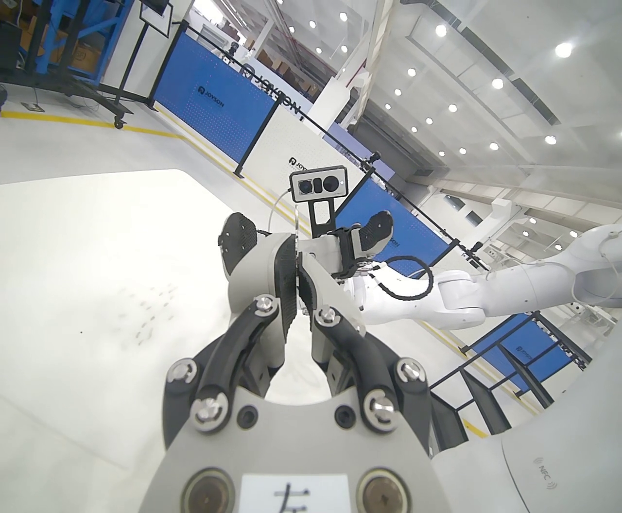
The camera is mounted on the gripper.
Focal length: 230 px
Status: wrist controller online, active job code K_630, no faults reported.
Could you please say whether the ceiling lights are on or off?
The ceiling lights are on.
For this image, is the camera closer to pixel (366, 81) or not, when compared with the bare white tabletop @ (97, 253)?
No.
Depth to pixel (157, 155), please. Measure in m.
Looks like 2.18 m.
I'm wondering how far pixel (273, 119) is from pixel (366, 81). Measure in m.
I get 3.38 m.
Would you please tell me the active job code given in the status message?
The active job code is K_630.
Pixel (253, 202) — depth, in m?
It's 2.93 m away.
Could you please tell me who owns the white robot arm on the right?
I'm sorry, but the photo can't show who owns that robot arm.
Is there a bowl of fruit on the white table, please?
No, there is no bowl of fruit on the white table.
